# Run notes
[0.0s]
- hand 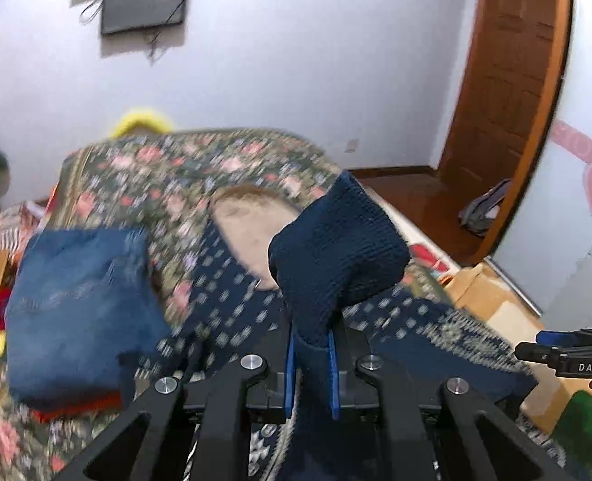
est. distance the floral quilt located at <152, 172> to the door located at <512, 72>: 205.5 centimeters
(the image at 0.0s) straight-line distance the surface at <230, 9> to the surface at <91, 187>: 108.8 centimeters
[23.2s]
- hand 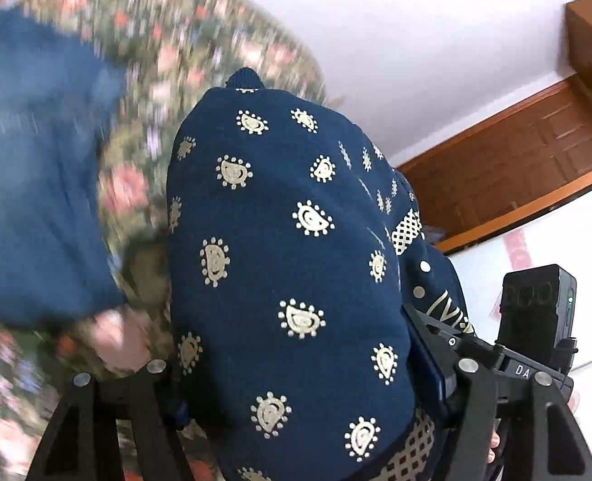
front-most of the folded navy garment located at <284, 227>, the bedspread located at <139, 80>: the folded navy garment
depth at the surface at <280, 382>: 7.9 centimeters
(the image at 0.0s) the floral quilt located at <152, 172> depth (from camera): 53.5 centimeters
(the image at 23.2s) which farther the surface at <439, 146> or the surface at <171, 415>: the surface at <439, 146>
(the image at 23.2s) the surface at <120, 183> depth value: 25.0 centimeters
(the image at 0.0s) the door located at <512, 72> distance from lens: 115.7 centimeters
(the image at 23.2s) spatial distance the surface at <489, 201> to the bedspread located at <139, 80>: 197.4 centimeters
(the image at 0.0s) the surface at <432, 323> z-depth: 33.0 centimeters
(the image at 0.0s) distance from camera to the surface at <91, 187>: 43.8 centimeters
